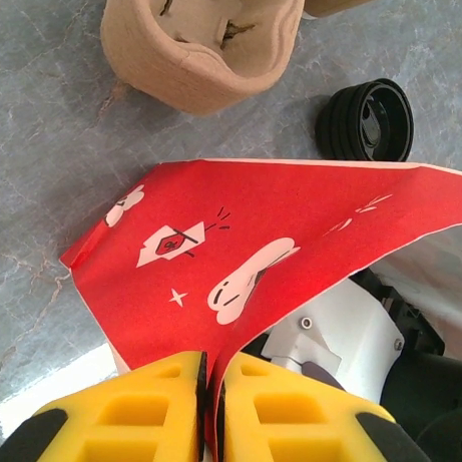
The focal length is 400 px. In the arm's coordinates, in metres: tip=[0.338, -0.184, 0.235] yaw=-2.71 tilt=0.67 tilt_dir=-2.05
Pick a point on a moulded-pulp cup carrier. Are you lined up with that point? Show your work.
Moulded-pulp cup carrier: at (199, 51)
Spot straight below the gripper: (116, 303)
Gap right in the picture ≈ 0.065 m
Gap up in the picture ≈ 0.121 m
Picture right, in the arm's axes = (cos(yaw), sin(yaw)) = (cos(-2.71), sin(-2.71)) = (-0.908, -0.418)
Picture up, in the arm's axes = (-sin(yaw), cos(yaw)) = (0.418, -0.908)
Move = gap right × picture right + gap up × picture up = 0.065 × (-0.908, -0.418) + 0.121 × (0.418, -0.908) = (-0.008, -0.137) m
Goal = tip + move = (0.338, -0.184) + (-0.008, -0.137) = (0.330, -0.321) m
Distance to move = √((-0.008)² + (-0.137)²) = 0.137 m
Lined up (within 0.02 m)? 0.137 ≥ 0.02, so no
